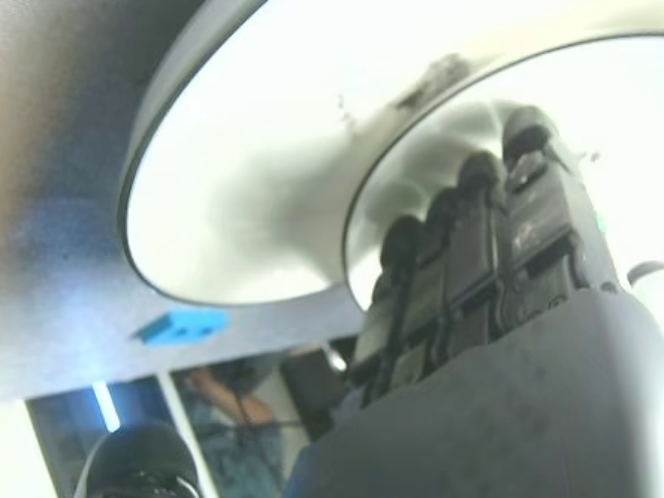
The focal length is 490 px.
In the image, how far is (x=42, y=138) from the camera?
0.406ft

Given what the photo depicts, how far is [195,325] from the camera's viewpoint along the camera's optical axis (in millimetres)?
278

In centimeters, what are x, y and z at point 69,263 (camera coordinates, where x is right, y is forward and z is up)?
(-8.7, 17.9, -0.6)

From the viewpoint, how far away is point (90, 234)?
6.62 inches

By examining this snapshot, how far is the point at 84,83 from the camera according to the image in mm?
115

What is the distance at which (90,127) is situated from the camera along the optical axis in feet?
0.42

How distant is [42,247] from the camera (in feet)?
0.54

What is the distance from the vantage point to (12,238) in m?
0.15

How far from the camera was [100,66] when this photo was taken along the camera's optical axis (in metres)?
0.11

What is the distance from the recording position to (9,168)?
0.420 ft
